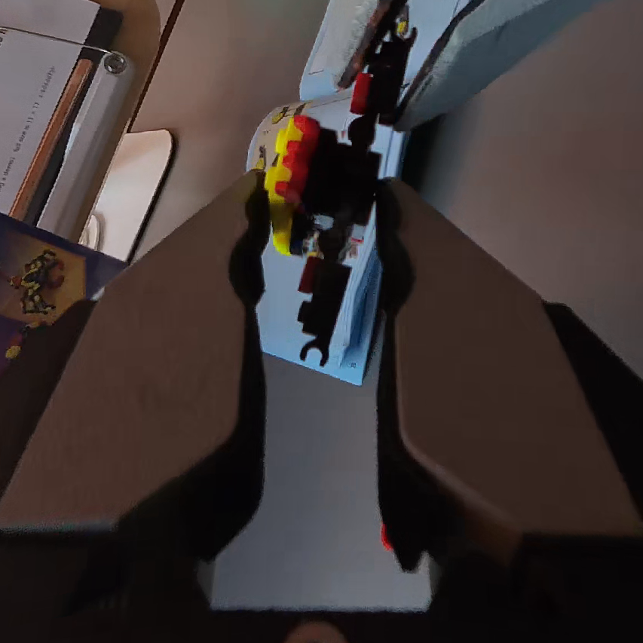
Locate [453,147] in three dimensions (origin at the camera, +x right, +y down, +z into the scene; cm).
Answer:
(5.0, -6.7, 22.3)

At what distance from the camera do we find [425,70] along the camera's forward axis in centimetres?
11.8

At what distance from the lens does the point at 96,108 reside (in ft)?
1.020

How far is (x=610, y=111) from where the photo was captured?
181mm

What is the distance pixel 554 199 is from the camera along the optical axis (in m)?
0.187

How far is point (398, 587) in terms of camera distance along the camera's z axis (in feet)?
0.628

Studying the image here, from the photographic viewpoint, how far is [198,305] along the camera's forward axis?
0.306 ft

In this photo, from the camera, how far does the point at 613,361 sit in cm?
8.5

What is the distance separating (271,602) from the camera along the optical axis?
0.225m

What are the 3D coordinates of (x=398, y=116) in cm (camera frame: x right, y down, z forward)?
(1.7, -4.5, 12.7)

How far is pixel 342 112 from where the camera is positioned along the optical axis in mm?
245
